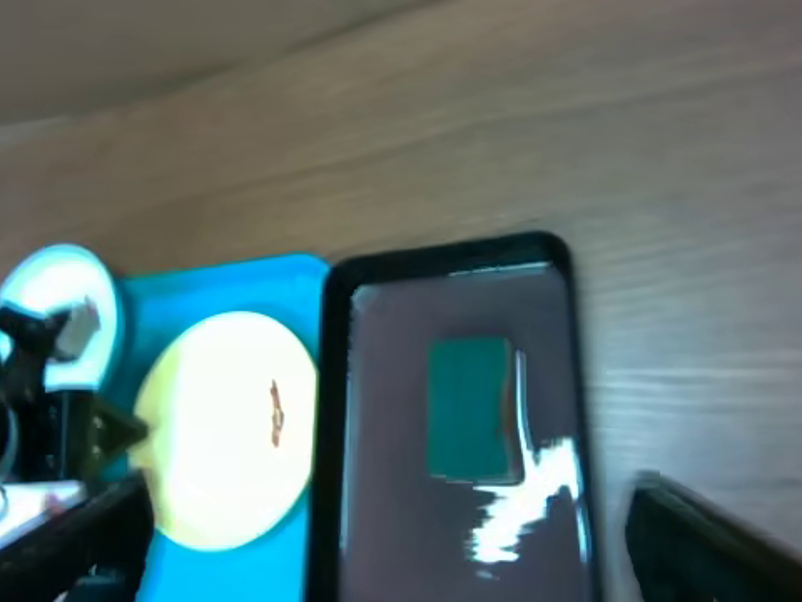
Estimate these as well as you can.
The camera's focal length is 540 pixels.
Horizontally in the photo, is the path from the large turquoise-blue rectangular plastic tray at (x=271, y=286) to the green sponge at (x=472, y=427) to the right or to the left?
Right
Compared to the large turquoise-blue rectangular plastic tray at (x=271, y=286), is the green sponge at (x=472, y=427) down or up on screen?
Down
